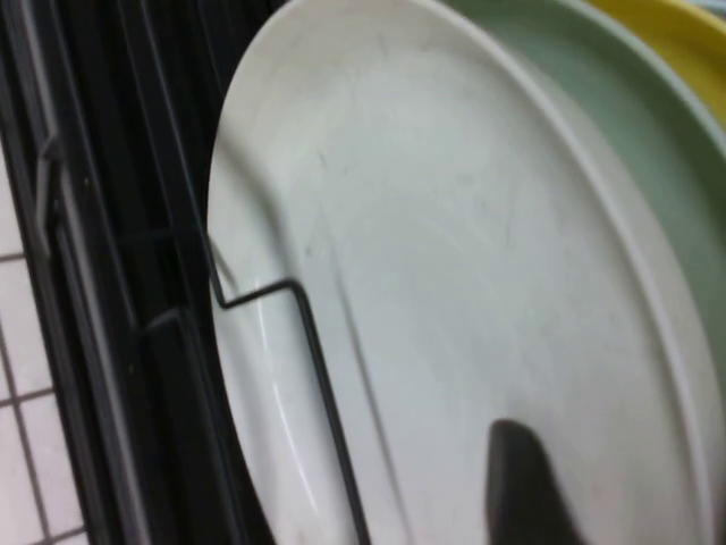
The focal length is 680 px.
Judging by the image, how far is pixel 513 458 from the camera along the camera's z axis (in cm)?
9.7

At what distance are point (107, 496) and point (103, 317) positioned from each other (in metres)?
0.067

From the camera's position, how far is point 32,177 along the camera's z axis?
0.275m

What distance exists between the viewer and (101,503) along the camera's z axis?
0.258 metres

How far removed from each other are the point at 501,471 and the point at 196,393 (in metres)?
0.200

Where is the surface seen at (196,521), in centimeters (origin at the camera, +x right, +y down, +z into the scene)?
(-6.1, 9.3, 26.6)

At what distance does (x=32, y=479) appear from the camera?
26.1 cm

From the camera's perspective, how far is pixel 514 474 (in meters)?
0.093

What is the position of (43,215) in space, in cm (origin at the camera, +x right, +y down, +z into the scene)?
(-12.0, -2.5, 26.7)

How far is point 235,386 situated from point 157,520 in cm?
5.6

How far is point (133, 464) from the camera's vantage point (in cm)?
25.8

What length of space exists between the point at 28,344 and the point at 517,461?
228 millimetres

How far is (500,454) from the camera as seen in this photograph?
98 mm

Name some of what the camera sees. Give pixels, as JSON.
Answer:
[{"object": "plate", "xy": [455, 283]}]

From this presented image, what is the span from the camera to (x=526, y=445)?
0.101 meters
